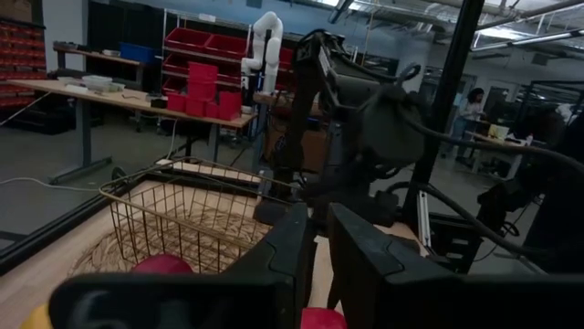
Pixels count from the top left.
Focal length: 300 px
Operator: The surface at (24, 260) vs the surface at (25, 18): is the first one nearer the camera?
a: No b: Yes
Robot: b
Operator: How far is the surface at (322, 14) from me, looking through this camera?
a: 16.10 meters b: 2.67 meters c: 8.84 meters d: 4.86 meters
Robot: d
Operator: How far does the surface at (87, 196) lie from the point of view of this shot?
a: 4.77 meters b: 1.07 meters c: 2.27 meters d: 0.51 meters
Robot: c
